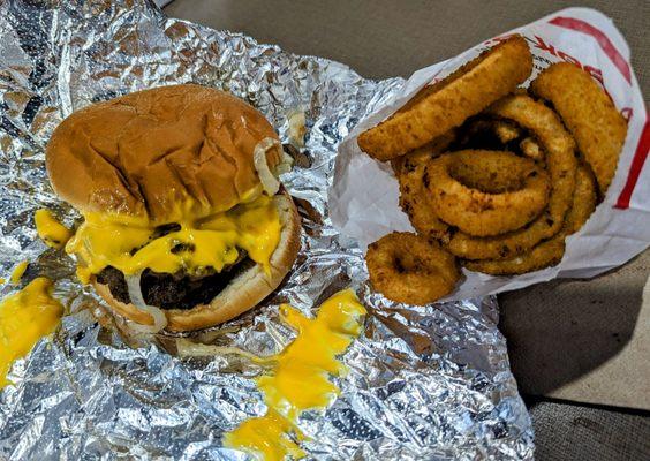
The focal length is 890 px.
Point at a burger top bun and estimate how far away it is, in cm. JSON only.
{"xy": [159, 151], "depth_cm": 40.7}
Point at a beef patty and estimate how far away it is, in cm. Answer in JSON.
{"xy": [174, 285], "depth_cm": 41.7}
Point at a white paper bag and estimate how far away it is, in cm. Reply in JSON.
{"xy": [610, 218], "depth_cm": 37.9}
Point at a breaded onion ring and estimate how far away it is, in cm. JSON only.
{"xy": [450, 100], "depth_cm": 37.2}
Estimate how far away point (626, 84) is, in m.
0.37
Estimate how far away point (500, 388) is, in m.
0.40
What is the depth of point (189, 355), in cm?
43.6
